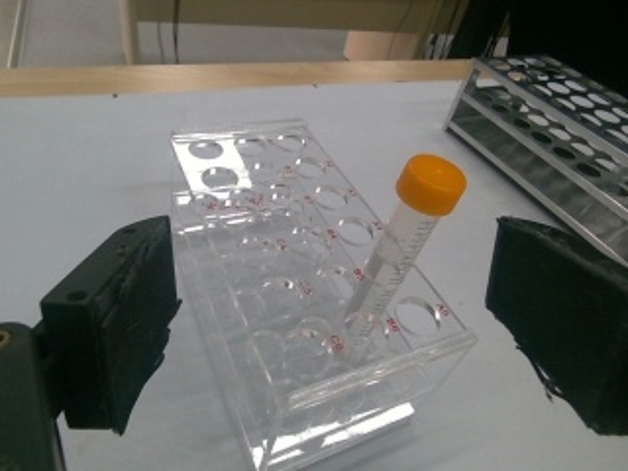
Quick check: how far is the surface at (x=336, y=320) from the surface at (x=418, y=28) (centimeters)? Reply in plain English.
The 3D distance between the surface at (x=336, y=320) and the surface at (x=418, y=28) comes to 182.0 cm.
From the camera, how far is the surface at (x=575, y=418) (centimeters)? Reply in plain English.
From the viewpoint of this photo, the surface at (x=575, y=418) is 22.9 cm away.
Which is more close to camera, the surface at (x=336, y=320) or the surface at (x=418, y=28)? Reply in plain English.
The nearer to the camera, of the surface at (x=336, y=320) and the surface at (x=418, y=28), is the surface at (x=336, y=320).
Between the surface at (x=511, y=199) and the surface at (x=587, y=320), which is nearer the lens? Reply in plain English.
Comparing the surface at (x=587, y=320) with the surface at (x=511, y=199), the nearer to the camera is the surface at (x=587, y=320).
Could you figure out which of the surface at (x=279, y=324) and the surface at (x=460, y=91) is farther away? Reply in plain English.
In terms of distance to the camera, between the surface at (x=279, y=324) and the surface at (x=460, y=91) the larger belongs to the surface at (x=460, y=91).
